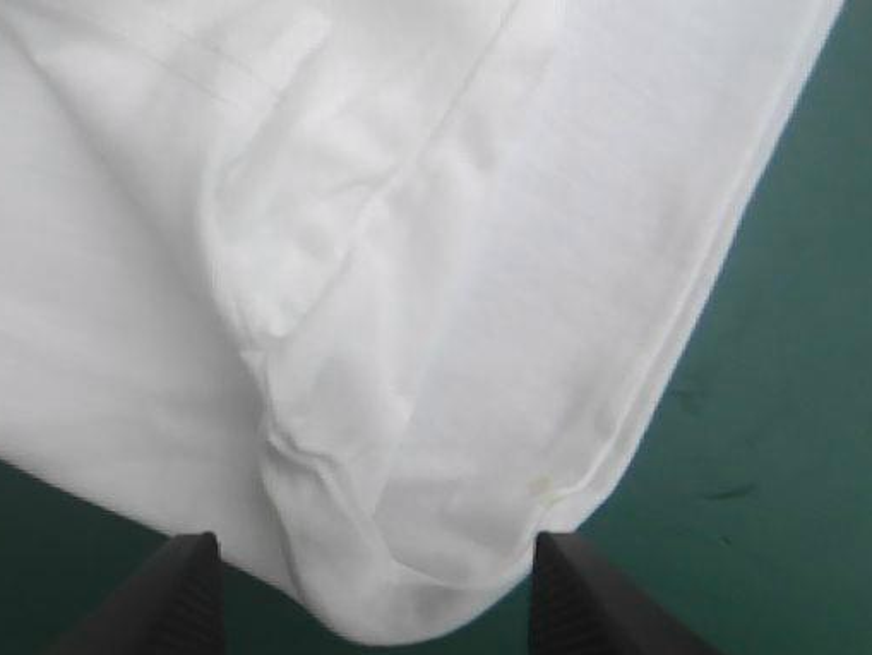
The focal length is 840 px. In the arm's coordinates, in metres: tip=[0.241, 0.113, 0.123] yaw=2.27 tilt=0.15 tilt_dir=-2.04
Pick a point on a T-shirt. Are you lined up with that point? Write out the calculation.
T-shirt: pixel (413, 585)
Where the gripper would land: (379, 487)
Offset right in the image ≈ 0.007 m
Offset up in the image ≈ -0.016 m
Image right, in the arm's axes = (cos(yaw), sin(yaw)) = (cos(2.27), sin(2.27)) = (-0.644, 0.765)
Image up, in the arm's axes = (-sin(yaw), cos(yaw)) = (-0.765, -0.644)
Move = offset right × image right + offset up × image up = 0.007 × (-0.644, 0.765) + (-0.016) × (-0.765, -0.644) = (0.008, 0.016) m
New position = tip + move = (0.241, 0.113) + (0.008, 0.016) = (0.249, 0.129) m
Length of the move = √(0.008² + 0.016²) = 0.018 m
Lined up (within 0.02 m)? 0.018 < 0.02, so yes
